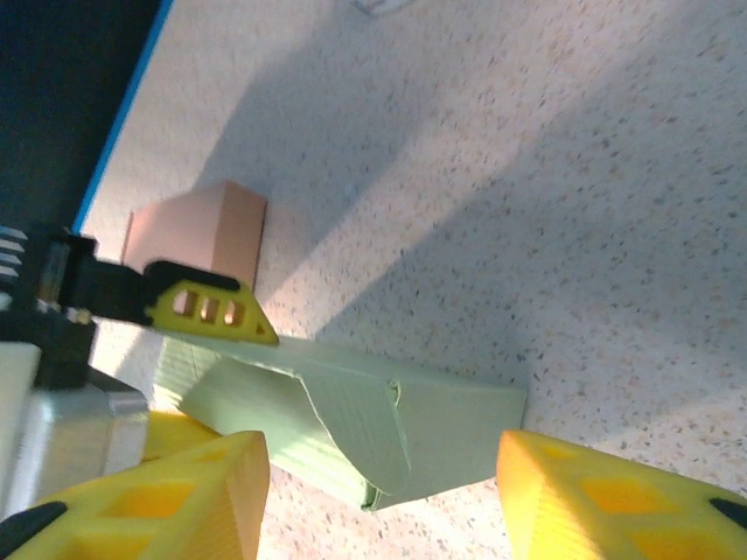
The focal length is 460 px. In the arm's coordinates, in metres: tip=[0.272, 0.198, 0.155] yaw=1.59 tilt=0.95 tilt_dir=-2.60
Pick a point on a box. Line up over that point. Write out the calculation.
Box: pixel (382, 432)
Spot straight below the gripper: (568, 443)
Error right in the picture ≈ -0.025 m
Error up in the picture ≈ 0.005 m
Picture right, in the arm's axes = (cos(yaw), sin(yaw)) = (cos(1.59), sin(1.59)) = (-0.019, 1.000)
Picture up, in the arm's axes = (-sin(yaw), cos(yaw)) = (-1.000, -0.019)
Move = error right × picture right + error up × picture up = -0.025 × (-0.019, 1.000) + 0.005 × (-1.000, -0.019) = (-0.005, -0.025) m
New position = tip + move = (0.272, 0.198) + (-0.005, -0.025) = (0.267, 0.173) m
Distance to move = √((-0.005)² + (-0.025)²) = 0.025 m
Lined up before moving (within 0.02 m)? 0.025 ≥ 0.02, so no
